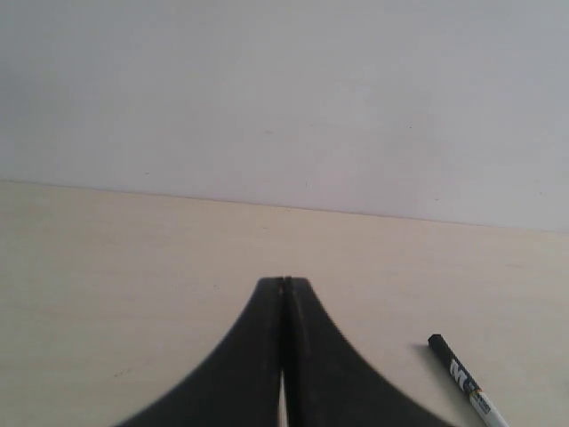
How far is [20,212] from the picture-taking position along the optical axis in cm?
56.8

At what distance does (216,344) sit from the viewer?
41.2 cm

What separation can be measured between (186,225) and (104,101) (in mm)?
206

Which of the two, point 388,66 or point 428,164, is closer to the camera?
point 388,66

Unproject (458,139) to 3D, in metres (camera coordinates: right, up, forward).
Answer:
(0.291, 0.091, 0.731)

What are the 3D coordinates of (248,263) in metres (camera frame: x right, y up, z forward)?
(-0.043, -0.088, 0.549)

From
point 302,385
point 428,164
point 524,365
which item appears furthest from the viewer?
point 428,164

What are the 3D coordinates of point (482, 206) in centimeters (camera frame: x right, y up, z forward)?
(36.3, -2.4, 80.3)

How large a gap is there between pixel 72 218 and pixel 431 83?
553mm

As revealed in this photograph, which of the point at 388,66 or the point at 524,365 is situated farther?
the point at 388,66

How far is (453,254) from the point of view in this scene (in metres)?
0.676

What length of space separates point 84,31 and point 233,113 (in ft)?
0.713

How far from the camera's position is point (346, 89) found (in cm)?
66.0

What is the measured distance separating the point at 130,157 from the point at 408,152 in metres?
0.442

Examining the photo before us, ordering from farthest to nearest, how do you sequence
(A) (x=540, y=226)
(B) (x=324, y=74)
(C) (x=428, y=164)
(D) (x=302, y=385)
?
(A) (x=540, y=226)
(C) (x=428, y=164)
(B) (x=324, y=74)
(D) (x=302, y=385)

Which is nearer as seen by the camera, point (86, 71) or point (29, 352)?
point (29, 352)

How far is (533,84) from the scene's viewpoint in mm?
707

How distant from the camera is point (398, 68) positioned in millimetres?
659

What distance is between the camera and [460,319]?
1.705ft

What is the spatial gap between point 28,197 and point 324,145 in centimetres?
43.4

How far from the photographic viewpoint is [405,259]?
63.6 centimetres

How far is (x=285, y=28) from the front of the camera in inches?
23.81

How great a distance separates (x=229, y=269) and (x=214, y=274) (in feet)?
0.074
